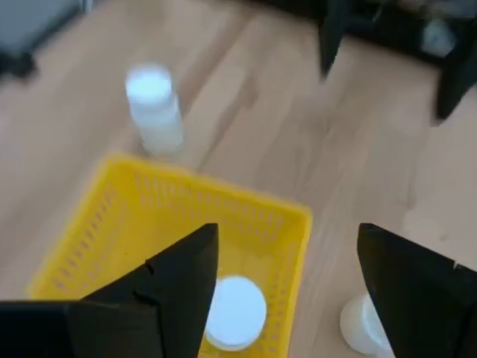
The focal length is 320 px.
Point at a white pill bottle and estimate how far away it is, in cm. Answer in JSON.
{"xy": [153, 102], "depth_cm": 24.7}
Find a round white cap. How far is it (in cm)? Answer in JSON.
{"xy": [149, 83], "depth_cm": 25.4}
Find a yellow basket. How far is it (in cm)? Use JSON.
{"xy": [151, 202], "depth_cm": 27.0}
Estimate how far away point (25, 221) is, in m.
0.263
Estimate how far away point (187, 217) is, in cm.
27.5
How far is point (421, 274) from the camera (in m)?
0.070
